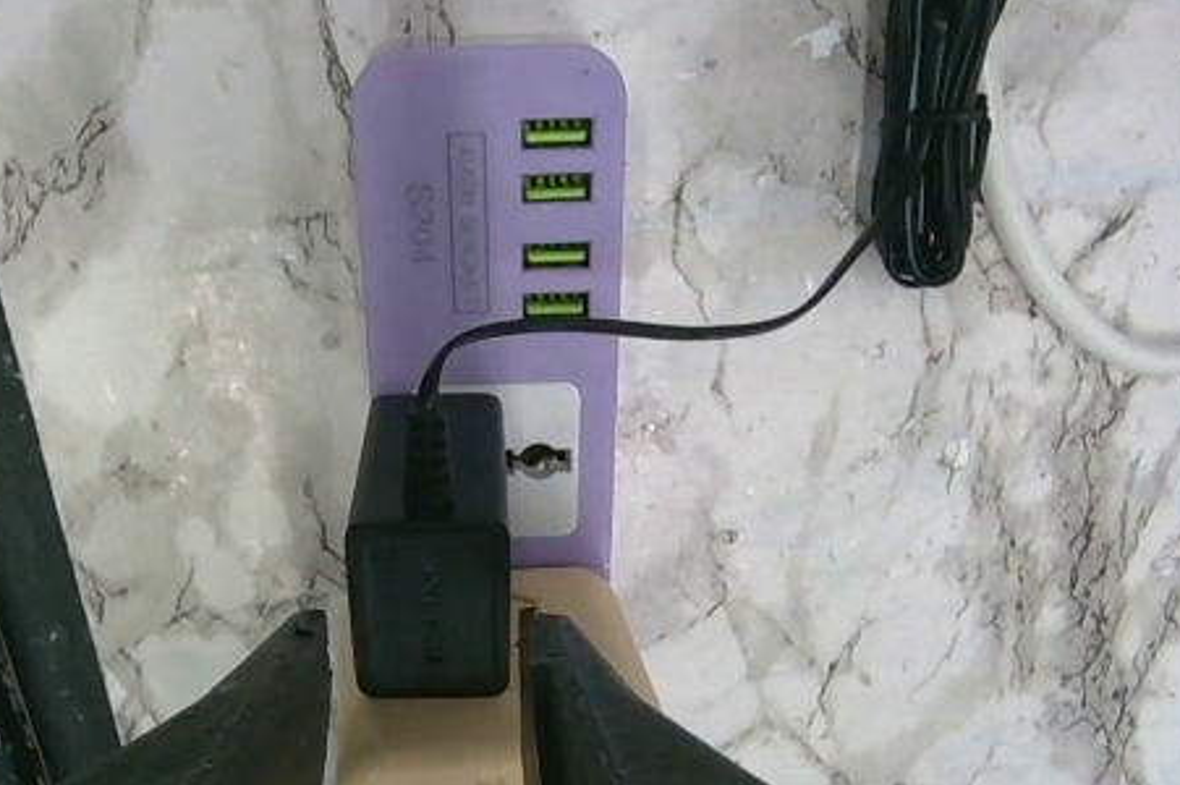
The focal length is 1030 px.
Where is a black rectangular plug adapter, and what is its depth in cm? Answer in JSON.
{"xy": [425, 553], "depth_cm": 15.7}
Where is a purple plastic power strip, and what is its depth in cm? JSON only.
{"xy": [443, 160], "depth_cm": 18.2}
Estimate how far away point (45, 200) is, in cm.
21.3
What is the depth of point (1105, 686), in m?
0.276
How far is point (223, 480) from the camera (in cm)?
24.2
